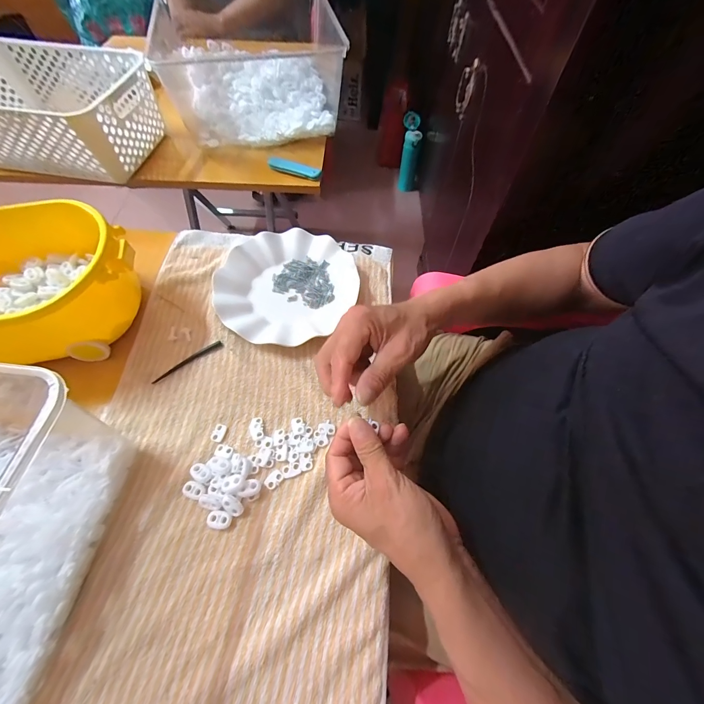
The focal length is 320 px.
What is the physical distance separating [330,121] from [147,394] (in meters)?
0.567

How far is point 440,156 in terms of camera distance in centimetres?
118.6

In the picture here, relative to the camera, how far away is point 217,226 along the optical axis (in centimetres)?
116.8

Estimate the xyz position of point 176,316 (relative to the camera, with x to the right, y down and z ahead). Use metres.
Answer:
(-0.226, -0.046, 0.409)

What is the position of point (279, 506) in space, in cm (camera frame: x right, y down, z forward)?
(-7.0, 14.9, 30.7)

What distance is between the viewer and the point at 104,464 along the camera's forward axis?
0.281 m

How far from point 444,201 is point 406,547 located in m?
1.352

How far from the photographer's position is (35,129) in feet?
1.779

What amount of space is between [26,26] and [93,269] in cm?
235.9

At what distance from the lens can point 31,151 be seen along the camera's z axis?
1.795 feet

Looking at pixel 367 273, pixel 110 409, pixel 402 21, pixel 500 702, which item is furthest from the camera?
pixel 402 21

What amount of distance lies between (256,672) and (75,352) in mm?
361

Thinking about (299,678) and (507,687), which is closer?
(507,687)

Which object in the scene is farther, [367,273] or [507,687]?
[367,273]

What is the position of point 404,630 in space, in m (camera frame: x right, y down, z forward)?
(0.051, 0.271, 0.308)

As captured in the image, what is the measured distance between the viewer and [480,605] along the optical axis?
221 millimetres

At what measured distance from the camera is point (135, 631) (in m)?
0.264

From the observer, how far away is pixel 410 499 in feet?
0.769

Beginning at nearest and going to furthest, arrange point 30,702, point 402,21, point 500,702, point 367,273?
point 500,702 < point 30,702 < point 367,273 < point 402,21

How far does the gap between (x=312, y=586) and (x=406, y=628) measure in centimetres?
11.6

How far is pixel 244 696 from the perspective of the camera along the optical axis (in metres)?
0.245

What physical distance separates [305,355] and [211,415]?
123 millimetres
